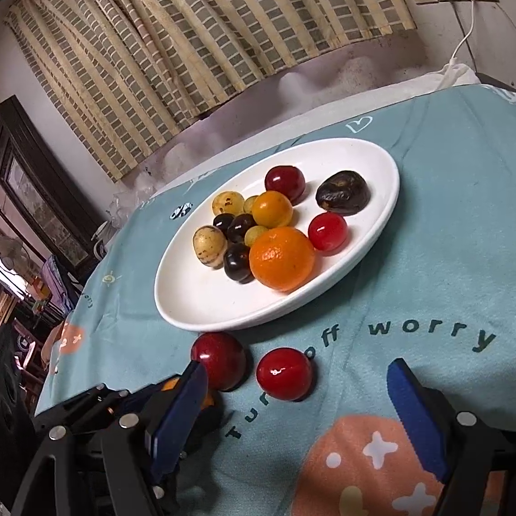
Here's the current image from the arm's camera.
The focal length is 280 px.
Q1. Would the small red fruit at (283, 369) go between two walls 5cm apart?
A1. yes

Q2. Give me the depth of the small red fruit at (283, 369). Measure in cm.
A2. about 14.6cm

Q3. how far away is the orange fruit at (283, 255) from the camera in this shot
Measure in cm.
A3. about 18.0cm

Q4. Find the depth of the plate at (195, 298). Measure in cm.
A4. about 25.3cm

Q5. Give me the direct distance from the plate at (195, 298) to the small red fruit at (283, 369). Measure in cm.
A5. about 14.4cm

